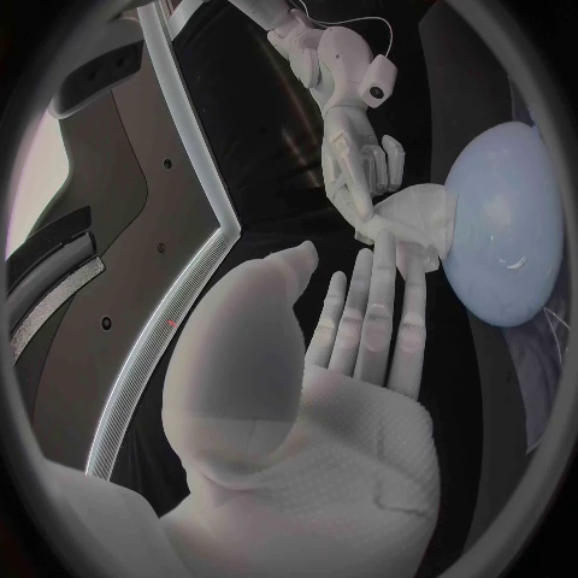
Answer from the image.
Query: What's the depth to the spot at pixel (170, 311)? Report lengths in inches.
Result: Somewhere near 41.4 in.
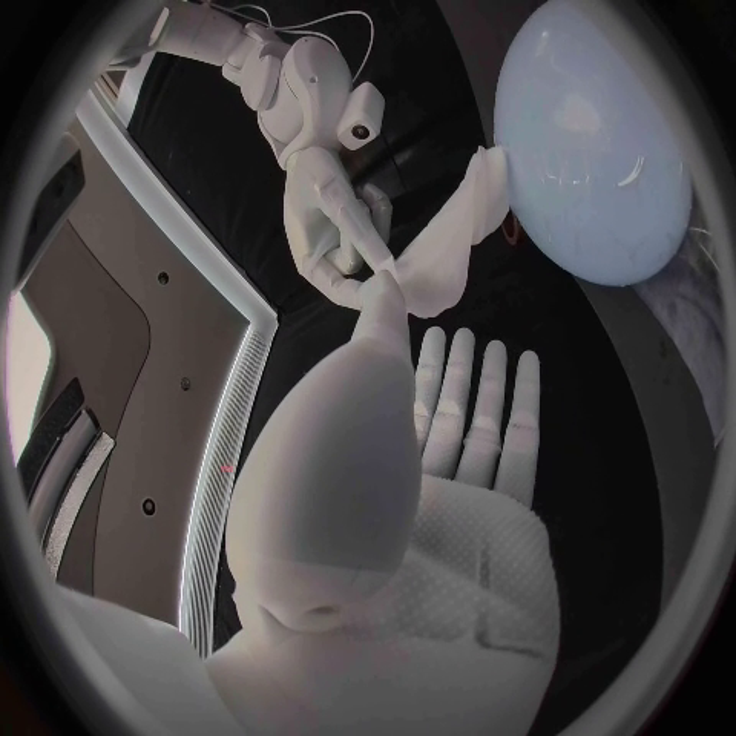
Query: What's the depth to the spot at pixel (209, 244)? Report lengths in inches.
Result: Somewhere near 44.5 in.
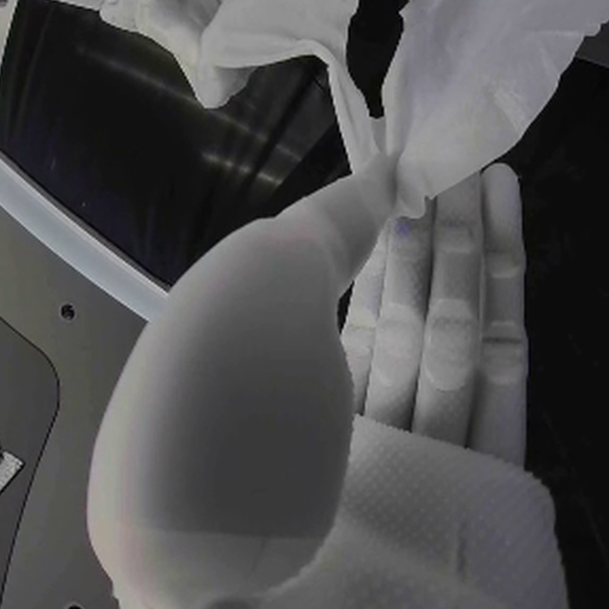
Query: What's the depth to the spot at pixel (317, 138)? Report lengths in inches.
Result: Somewhere near 47.0 in.
